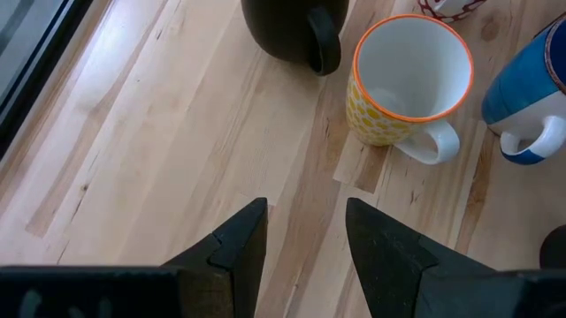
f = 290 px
After trading the spots of the blue mug located at (523, 105) and the yellow-dotted mug located at (411, 76), which way would the yellow-dotted mug located at (411, 76) have moved in the picture, left or right?
Right.
To stop the yellow-dotted mug located at (411, 76) from being pushed sideways into the blue mug located at (523, 105), which side of the yellow-dotted mug located at (411, 76) should a stopper go on, left or right, as the camera sees it?
Right.
